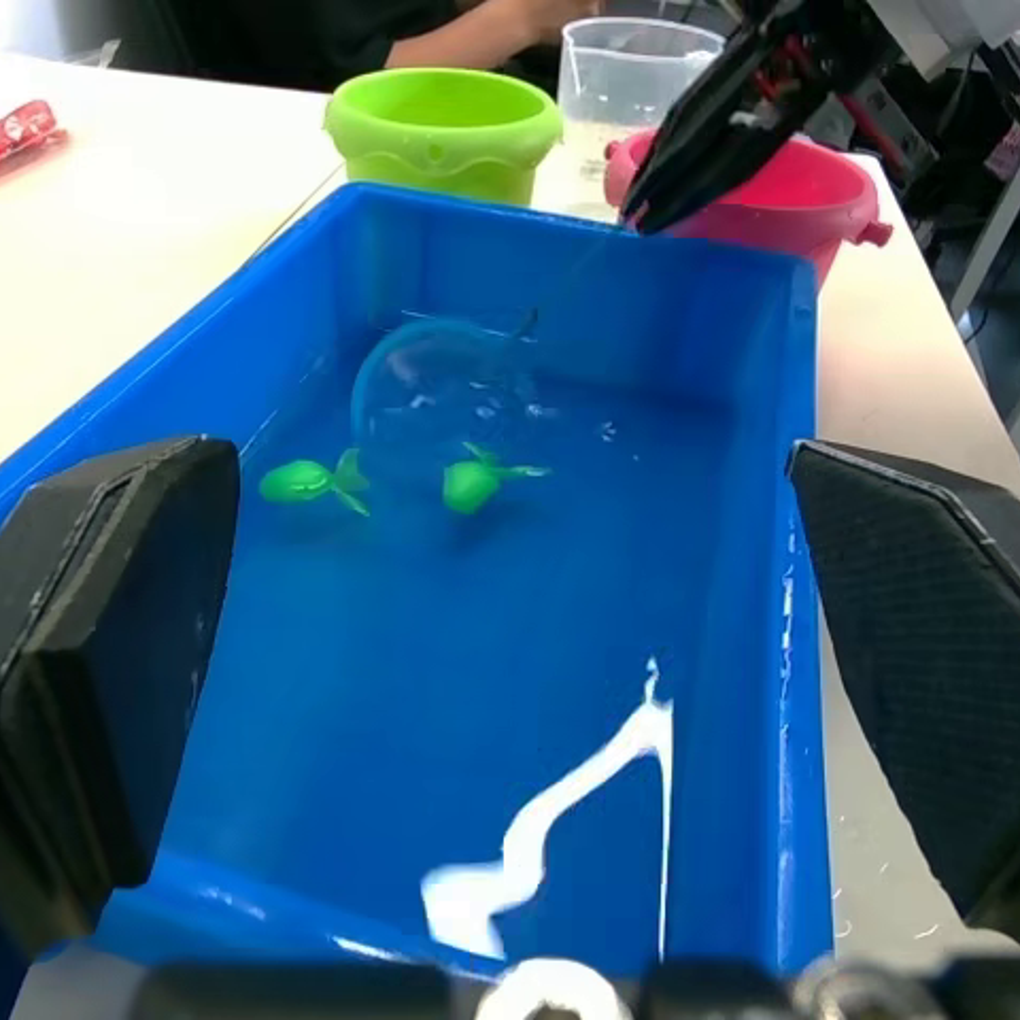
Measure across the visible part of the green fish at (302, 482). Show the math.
Physical size ≈ 3.6 cm
Opposite edges: (262, 482), (366, 482)
Apparent size = 366 − 262 = 104 px
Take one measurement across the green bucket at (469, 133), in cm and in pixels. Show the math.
Physical size ≈ 10.5 cm
Opposite edges: (328, 112), (551, 146)
Apparent size = √((551 − 328)² + (146 − 112)²) = 226 px
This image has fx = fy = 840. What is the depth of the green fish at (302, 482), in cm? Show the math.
Depth = focal length × physical size / apparent size = 840 × 3.6 / 104 = 29.1 cm
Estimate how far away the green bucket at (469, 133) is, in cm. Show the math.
Depth = focal length × physical size / apparent size = 840 × 10.5 / 226 = 39.0 cm
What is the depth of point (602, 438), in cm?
32.7
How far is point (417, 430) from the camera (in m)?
0.319
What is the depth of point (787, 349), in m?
0.256
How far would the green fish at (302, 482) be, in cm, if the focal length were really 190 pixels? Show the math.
Depth = focal length × physical size / apparent size = 190 × 3.6 / 104 = 6.6 cm
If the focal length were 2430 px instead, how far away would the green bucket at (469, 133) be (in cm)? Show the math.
Depth = focal length × physical size / apparent size = 2430 × 10.5 / 226 = 112.9 cm
